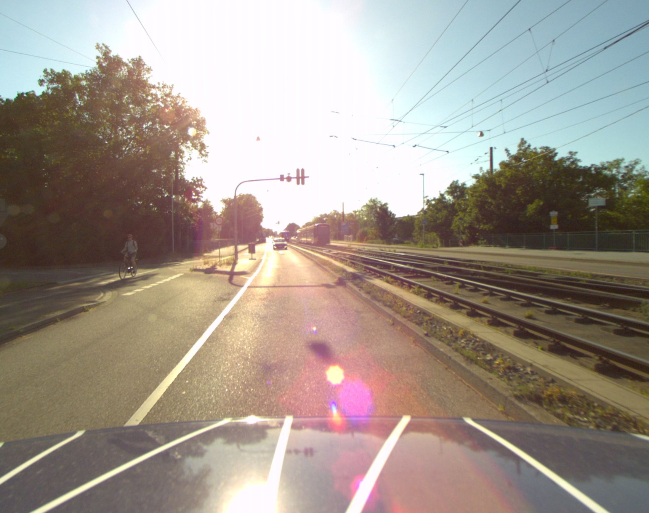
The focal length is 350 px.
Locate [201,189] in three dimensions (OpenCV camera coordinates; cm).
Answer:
(-1443, -770, 3860)

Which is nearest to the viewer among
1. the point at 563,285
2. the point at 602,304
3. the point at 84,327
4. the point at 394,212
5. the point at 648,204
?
the point at 84,327

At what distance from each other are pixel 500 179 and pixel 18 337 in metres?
36.1

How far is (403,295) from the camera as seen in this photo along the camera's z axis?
843 cm

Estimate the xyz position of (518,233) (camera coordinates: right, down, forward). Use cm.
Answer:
(1902, -242, 3681)

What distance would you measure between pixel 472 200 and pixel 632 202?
13.2m

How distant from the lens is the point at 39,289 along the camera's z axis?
11.5m

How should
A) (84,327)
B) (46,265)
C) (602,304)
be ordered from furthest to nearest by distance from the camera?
(46,265) → (602,304) → (84,327)

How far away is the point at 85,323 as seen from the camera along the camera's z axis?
686cm

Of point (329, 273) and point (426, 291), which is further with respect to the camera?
point (329, 273)

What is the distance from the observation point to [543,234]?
3293cm

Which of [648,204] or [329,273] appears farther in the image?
[648,204]

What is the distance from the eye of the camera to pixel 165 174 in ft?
113

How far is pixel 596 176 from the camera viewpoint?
2949 centimetres

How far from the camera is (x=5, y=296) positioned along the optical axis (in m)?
9.98

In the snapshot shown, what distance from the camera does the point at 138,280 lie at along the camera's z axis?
1428 cm

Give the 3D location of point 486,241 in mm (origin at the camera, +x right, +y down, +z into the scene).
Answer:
(16992, -1639, 39141)

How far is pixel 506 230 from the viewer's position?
1421 inches

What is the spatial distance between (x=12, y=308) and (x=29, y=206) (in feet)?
88.8

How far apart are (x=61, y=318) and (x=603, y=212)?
4398 centimetres

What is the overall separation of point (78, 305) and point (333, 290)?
7.04 m

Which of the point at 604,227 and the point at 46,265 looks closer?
the point at 46,265

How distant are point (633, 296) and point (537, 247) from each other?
1052 inches
